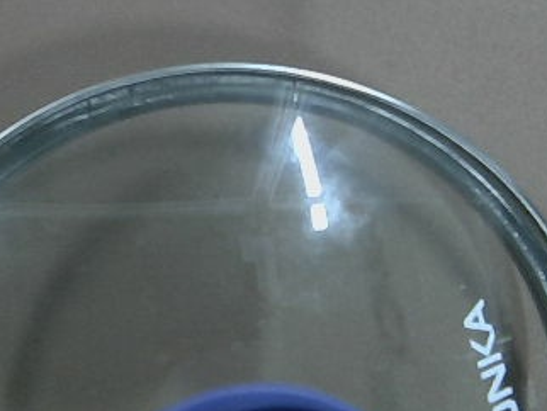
How far into the scene is the spot at pixel (379,199), counting from the camera (cm)? Answer: 20.1
Estimate the distance between the camera and the spot at pixel (430,260). [cm] Answer: 20.4
How far is the spot at pixel (55,55) located from the spot at pixel (262,84) (cm)? Answer: 5.1
i need the depth for the spot at pixel (221,119)
[cm] Answer: 19.5
Find the distance between the spot at pixel (517,275) and the camera. [cm] Answer: 20.6
Find the depth of the spot at pixel (55,55). [cm] Answer: 18.8
I'm checking: the spot at pixel (262,84) further than 40 centimeters from the camera? Answer: No.
